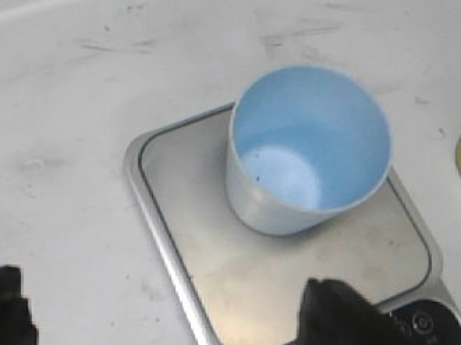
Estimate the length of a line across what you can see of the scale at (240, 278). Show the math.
Physical size ≈ 14.5 cm
Edge pixels: (184, 312), (417, 215)
Apparent size = sqrt((417 - 184)^2 + (312 - 215)^2) = 252 px
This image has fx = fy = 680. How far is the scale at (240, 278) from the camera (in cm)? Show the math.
Depth = focal length * physical size / apparent size = 680 * 14.5 / 252 = 39.1 cm
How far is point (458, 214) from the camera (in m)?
0.438
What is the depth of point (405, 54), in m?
0.477
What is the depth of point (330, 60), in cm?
46.9
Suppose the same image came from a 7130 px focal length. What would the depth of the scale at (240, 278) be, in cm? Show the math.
Depth = focal length * physical size / apparent size = 7130 * 14.5 / 252 = 410.3 cm
